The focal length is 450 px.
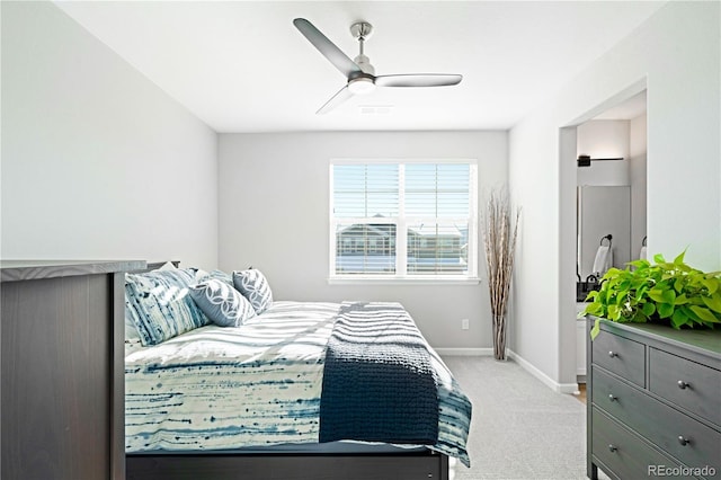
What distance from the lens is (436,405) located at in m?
2.00

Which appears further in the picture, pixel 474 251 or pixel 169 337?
pixel 474 251

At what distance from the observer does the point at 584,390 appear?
12.7 feet

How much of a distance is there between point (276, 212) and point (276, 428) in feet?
11.2

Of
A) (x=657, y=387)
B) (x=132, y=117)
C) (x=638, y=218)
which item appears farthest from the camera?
(x=638, y=218)

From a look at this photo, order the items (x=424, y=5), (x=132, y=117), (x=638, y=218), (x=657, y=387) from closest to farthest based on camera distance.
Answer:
(x=657, y=387)
(x=424, y=5)
(x=132, y=117)
(x=638, y=218)

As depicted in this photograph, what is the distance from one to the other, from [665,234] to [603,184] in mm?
2307

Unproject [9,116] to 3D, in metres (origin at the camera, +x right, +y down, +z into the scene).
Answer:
(-1.64, -0.58, 2.12)

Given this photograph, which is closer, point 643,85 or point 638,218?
point 643,85

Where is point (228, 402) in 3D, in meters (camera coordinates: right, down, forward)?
(-0.61, 0.75, 2.08)

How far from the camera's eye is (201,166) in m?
4.66

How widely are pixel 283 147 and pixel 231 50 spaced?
7.35ft

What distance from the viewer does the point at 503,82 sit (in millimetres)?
3617

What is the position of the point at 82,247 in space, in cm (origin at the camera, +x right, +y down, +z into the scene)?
(-163, 4, 267)

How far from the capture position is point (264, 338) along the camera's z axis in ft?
8.38

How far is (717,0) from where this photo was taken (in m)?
2.10

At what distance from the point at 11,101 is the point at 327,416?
6.79 feet

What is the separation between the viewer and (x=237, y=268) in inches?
205

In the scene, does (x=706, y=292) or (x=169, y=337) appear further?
(x=169, y=337)

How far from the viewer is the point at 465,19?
2.59 metres

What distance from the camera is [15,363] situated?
67 cm

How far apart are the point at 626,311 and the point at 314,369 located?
1432 millimetres

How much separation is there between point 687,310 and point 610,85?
177cm
